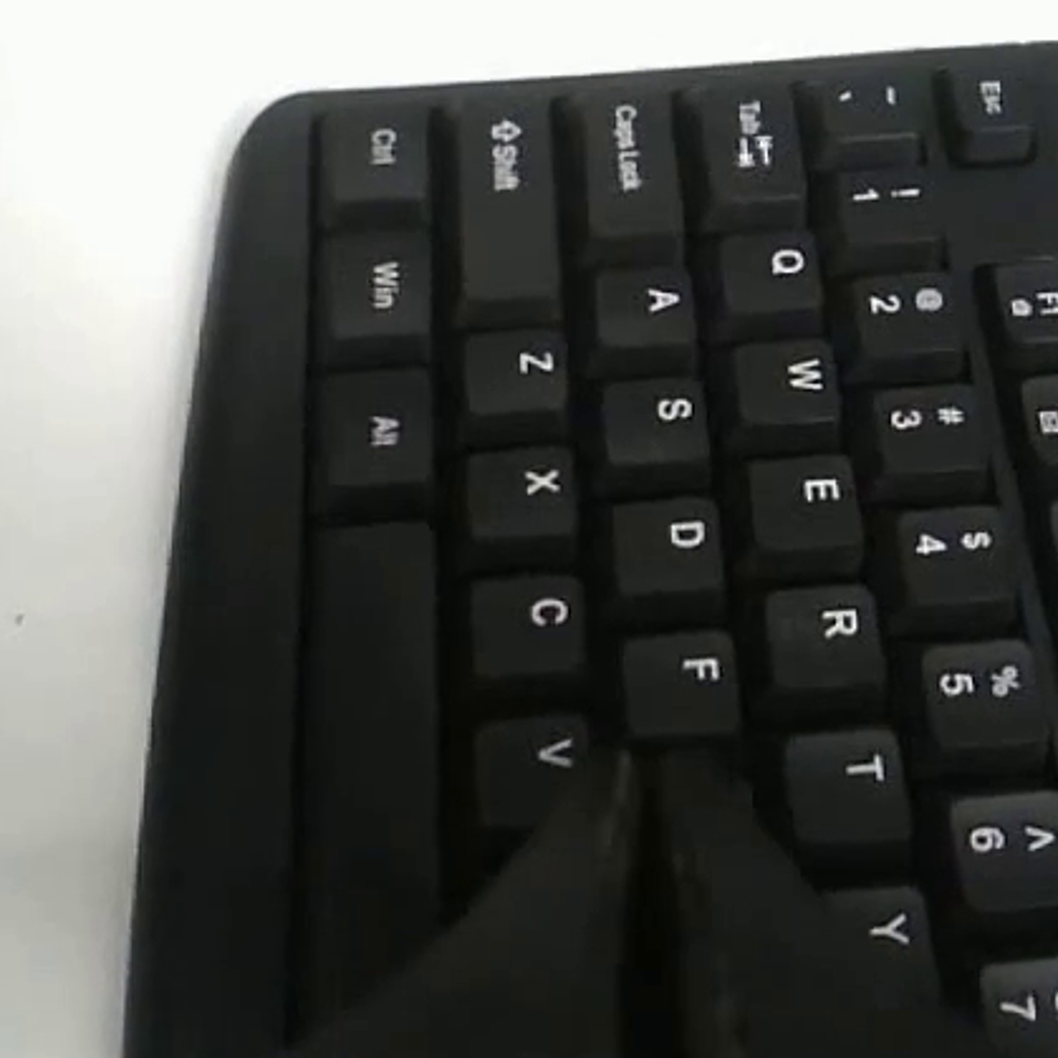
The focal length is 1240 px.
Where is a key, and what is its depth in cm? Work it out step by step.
Position in the image: (374, 417)
Edges: (372, 372), (372, 518)
Apparent span = 518 - 372 = 146 px
Real span ≈ 2.1 cm
Distance from the camera = focal length * real span / apparent span = 1240 * 2.1 / 146 = 17.8 cm
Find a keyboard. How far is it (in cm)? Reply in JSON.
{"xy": [728, 410], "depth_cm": 17.4}
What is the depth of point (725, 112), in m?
0.194
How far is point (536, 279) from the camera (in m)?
0.182
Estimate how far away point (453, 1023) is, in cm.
6.8
